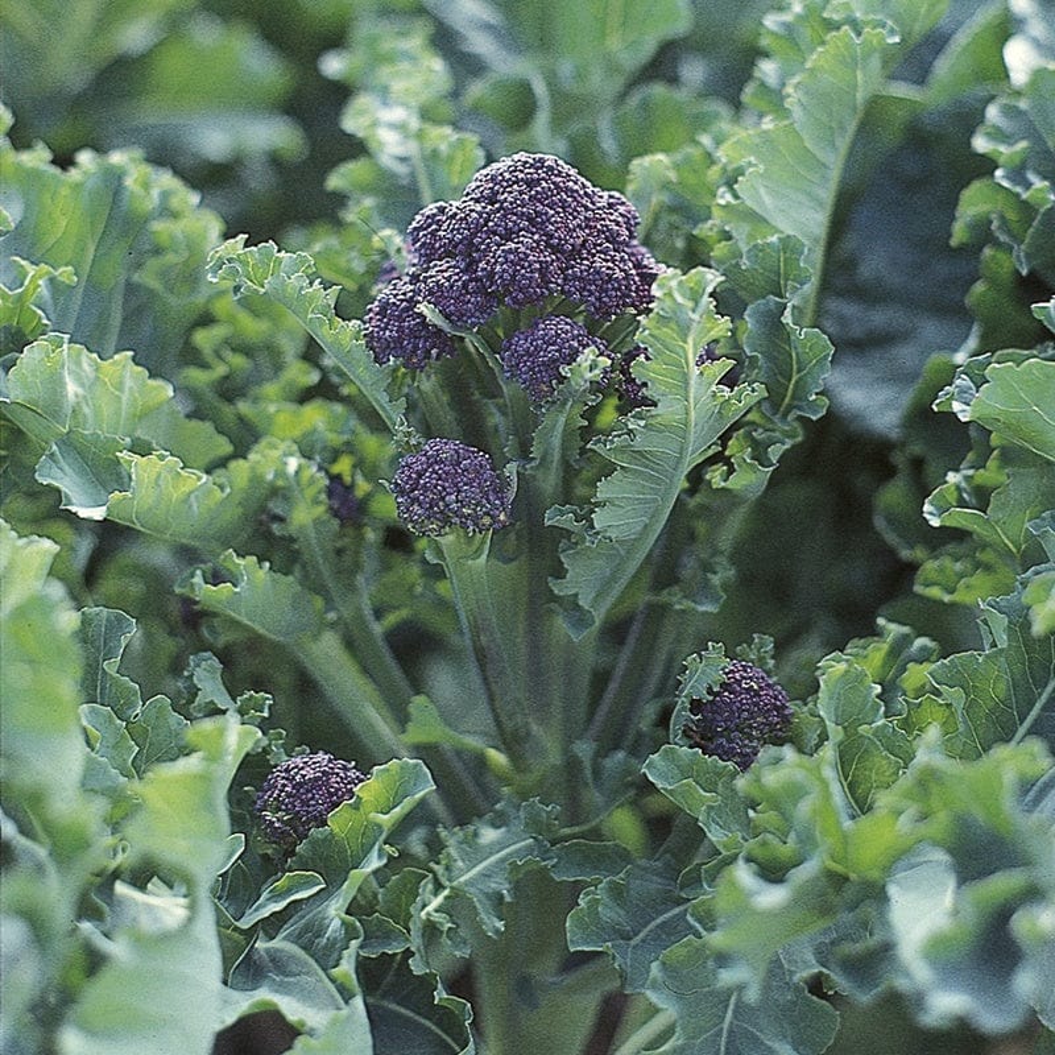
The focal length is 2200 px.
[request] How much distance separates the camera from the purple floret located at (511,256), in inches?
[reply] It's 29 inches away.
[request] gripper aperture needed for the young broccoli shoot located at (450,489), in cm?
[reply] About 4 centimetres, judging by the image.
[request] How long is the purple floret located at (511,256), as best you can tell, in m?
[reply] It's 0.10 metres long.
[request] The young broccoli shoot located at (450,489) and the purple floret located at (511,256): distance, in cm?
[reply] Around 8 centimetres, point to point.
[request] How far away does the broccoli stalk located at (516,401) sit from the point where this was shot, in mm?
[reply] The depth is 741 millimetres.
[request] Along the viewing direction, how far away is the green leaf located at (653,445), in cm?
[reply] Maybe 73 centimetres.
